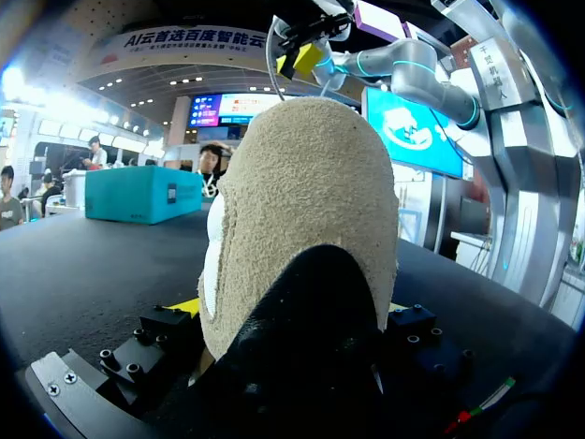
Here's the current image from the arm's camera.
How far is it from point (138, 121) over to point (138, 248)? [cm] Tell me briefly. Straight-line distance, point (138, 121) to point (138, 248): 782.2 cm.
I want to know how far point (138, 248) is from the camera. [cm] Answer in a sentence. The camera is separated from point (138, 248) by 22.9 cm.
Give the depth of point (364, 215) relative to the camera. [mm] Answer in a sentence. Along the camera's viewing axis, point (364, 215) is 56 mm out.
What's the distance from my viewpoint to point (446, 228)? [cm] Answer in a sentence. From the viewpoint of this photo, point (446, 228) is 160.2 cm away.
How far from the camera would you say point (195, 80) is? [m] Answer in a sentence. From the lens, point (195, 80) is about 5.141 m away.
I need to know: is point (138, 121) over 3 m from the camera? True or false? True.
